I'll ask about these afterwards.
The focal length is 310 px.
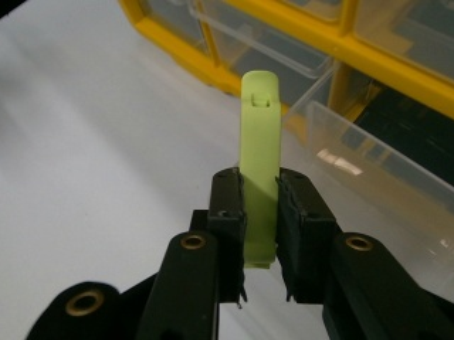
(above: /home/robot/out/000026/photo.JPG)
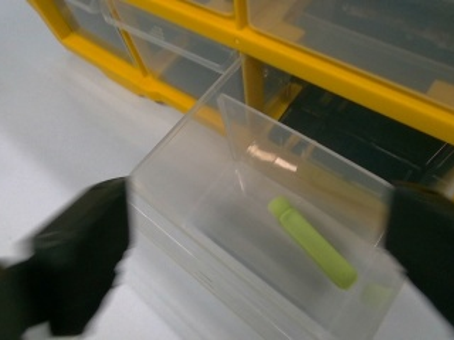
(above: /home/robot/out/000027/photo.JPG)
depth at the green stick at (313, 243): 18.5 cm
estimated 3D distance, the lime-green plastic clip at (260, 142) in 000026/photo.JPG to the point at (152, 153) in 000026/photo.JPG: 21.8 cm
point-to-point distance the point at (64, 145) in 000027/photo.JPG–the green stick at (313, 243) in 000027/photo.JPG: 24.0 cm
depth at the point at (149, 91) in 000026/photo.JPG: 32.2 cm
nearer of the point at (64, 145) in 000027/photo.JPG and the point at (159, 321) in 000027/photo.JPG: the point at (159, 321) in 000027/photo.JPG
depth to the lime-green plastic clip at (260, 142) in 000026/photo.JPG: 8.5 cm
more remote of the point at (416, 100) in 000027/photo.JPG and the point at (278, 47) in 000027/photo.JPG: the point at (278, 47) in 000027/photo.JPG
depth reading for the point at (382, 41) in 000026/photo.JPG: 13.8 cm
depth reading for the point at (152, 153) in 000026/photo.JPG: 28.8 cm
